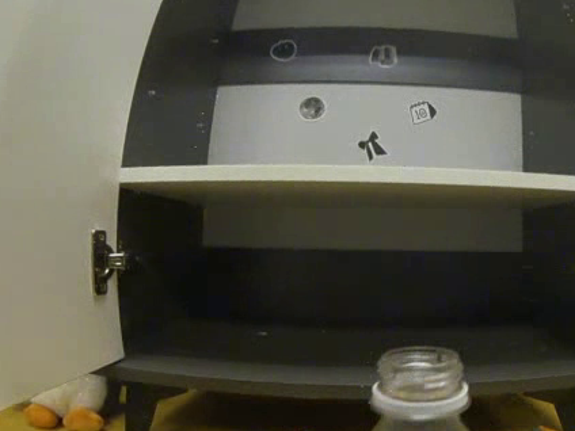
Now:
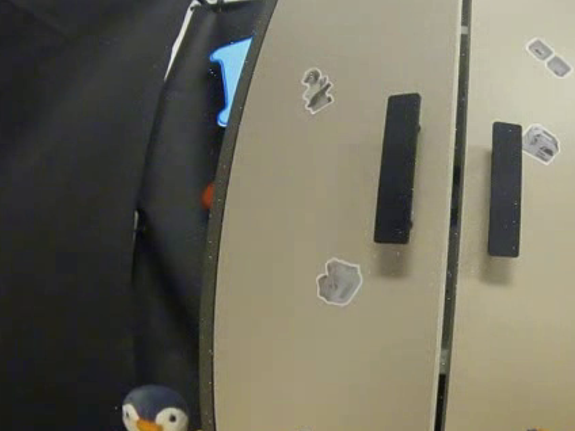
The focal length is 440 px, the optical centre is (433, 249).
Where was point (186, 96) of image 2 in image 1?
hidden
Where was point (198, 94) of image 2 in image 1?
hidden
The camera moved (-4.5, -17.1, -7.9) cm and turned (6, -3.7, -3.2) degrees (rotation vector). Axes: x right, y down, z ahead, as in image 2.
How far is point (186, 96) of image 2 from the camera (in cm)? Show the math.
Match in image 1: hidden, so can't triangulate
Estimated depth ≈ 101.0 cm
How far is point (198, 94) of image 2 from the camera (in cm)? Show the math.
Match in image 1: hidden, so can't triangulate
Estimated depth ≈ 101.8 cm
